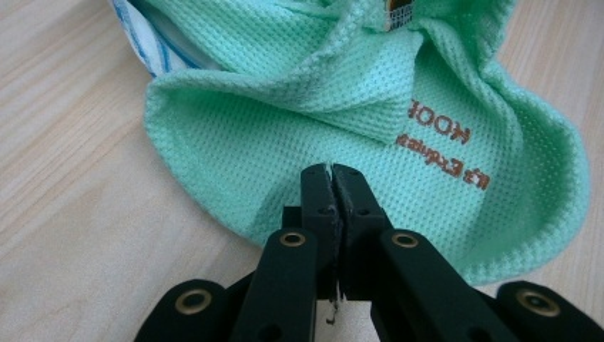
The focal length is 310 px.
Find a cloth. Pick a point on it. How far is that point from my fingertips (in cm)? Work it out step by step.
Where the fingertips would meet: pixel (328, 191), depth ~ 11.4 cm
Cloth: pixel (299, 107), depth ~ 9.3 cm
Ahead = object depth - fingertip depth = 9.3 - 11.4 = -2.1 cm
Right of the fingertips ~ -1.0 cm
Down from the fingertips ~ -2.7 cm
Distance = sqrt(ahead**2 + right**2 + down**2) = sqrt((-2.1)**2 + (-1.0)**2 + (-2.7)**2) = 3.6 cm
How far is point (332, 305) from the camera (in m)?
0.087
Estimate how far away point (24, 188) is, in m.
0.106
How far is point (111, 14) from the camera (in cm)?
13.6
